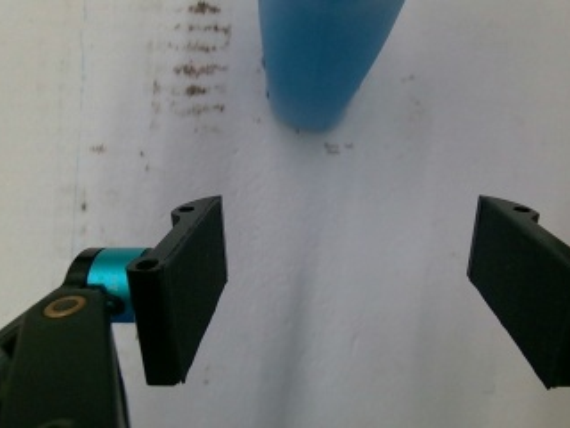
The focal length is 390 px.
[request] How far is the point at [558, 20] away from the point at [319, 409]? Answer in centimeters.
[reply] 26.2 cm
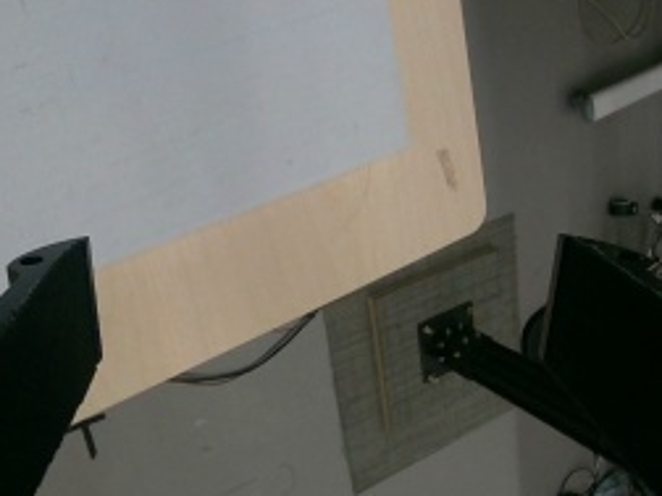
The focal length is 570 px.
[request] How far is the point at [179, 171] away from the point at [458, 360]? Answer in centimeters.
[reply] 116.8 cm
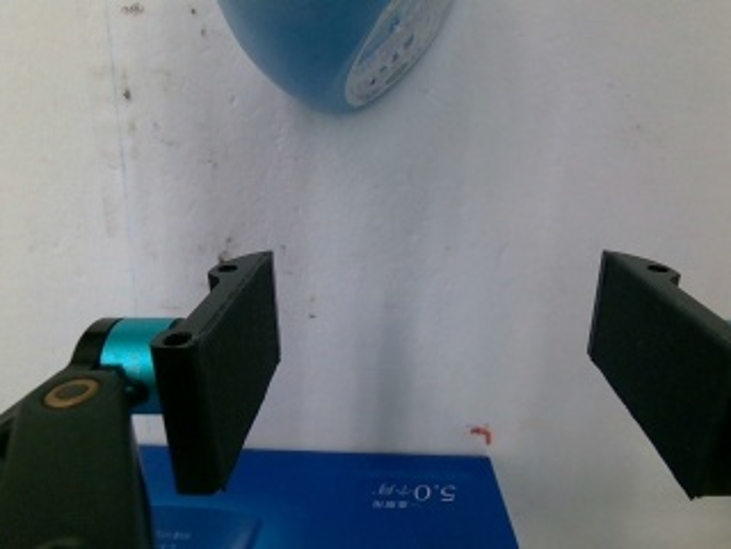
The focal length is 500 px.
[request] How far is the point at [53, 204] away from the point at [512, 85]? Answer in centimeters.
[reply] 19.5 cm
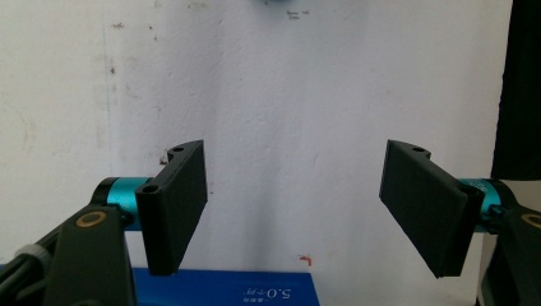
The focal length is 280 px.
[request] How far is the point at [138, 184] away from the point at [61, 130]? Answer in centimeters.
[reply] 17.3 cm
